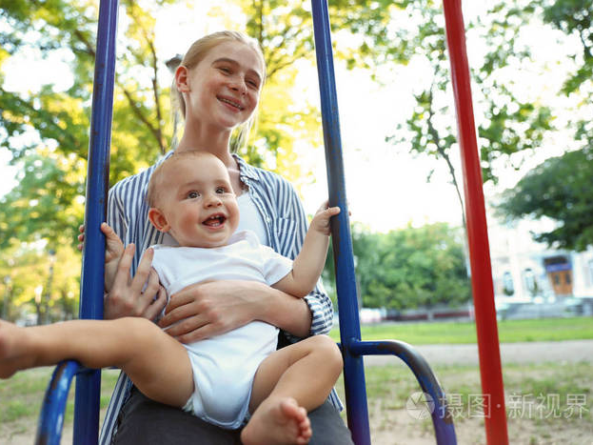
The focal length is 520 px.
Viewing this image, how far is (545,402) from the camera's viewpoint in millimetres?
4293

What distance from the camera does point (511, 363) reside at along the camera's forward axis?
21.9 ft

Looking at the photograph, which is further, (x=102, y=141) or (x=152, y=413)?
(x=102, y=141)

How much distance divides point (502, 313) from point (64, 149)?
1988 cm

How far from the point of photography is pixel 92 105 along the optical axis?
1280 mm

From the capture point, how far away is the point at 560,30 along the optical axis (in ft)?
22.8

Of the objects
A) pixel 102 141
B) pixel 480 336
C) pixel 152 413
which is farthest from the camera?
pixel 480 336

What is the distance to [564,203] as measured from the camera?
16.6 meters

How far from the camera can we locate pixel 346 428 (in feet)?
3.62

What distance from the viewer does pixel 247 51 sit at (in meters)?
1.47

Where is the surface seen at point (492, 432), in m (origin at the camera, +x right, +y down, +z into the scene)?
(0.55, 0.58, 1.47)

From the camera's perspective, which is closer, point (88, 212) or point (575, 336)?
point (88, 212)

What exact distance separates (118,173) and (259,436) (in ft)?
17.5

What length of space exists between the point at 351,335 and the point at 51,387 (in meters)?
0.68

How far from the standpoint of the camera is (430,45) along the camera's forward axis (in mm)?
5415

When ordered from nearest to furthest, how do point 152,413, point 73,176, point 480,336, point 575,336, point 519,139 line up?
point 152,413, point 480,336, point 519,139, point 73,176, point 575,336

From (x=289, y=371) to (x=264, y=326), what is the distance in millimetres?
200

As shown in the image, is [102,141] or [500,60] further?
[500,60]

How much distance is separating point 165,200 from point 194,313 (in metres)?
0.32

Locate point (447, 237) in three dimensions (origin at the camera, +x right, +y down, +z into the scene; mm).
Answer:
(6997, 706, 24384)

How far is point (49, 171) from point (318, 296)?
7972mm

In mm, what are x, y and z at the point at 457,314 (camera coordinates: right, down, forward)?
(8191, 4707, 26867)

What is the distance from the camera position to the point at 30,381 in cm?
669
